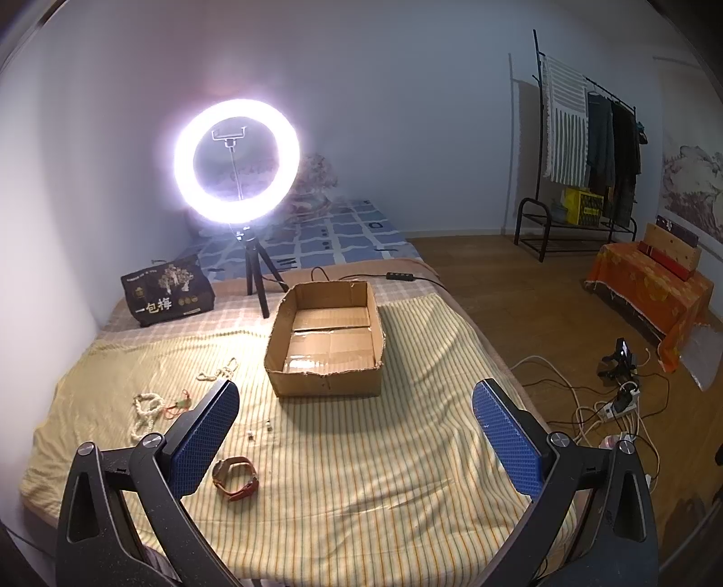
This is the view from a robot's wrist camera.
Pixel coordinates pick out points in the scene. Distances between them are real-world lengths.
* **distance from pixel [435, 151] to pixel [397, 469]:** 75.0 in
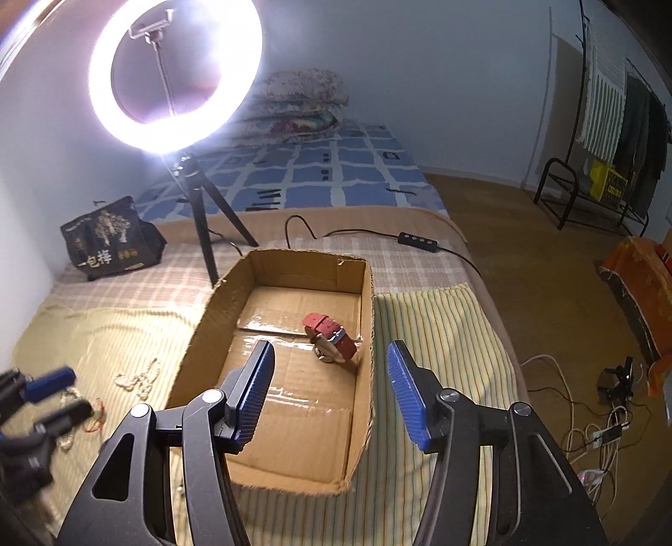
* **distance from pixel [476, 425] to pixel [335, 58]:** 62.1 in
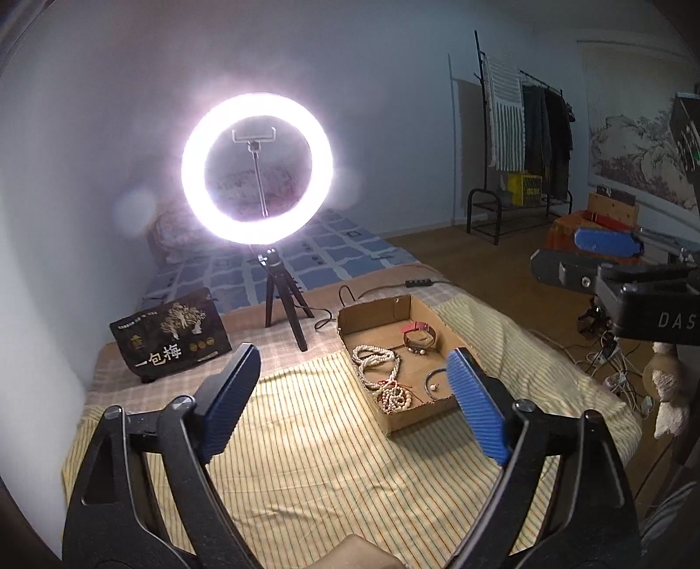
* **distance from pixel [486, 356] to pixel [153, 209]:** 58.7 in
